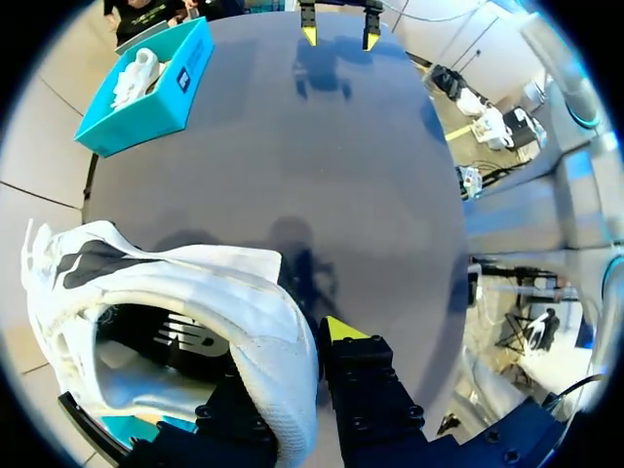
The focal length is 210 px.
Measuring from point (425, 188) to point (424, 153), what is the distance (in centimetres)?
9.2

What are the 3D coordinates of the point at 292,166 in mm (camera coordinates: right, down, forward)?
(-34, -134, 365)

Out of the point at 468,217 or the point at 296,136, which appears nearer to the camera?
the point at 296,136

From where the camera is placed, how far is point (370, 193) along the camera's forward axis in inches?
14.76

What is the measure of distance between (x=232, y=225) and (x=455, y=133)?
2.02 meters

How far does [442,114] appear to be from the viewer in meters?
1.36

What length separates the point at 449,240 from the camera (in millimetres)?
386

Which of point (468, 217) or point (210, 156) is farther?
point (468, 217)

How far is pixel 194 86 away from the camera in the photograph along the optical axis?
1.131 feet

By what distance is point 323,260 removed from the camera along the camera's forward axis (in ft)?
1.17

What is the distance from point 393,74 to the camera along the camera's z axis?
0.42 m

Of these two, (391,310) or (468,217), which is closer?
(391,310)

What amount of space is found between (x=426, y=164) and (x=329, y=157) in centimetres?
23.2

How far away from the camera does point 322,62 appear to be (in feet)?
1.31

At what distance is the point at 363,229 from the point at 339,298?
13.1 cm

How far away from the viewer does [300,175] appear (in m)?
0.36

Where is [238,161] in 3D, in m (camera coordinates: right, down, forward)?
(-0.137, -0.147, 0.356)

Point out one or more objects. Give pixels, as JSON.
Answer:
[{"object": "white mesh sneaker", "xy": [210, 283]}]
